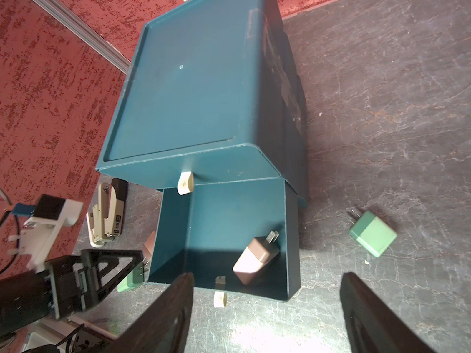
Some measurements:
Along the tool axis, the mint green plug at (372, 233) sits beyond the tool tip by 14.3 centimetres.
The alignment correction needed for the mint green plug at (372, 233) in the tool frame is 14.4 centimetres right and 9.8 centimetres down.
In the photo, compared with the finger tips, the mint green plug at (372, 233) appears higher.
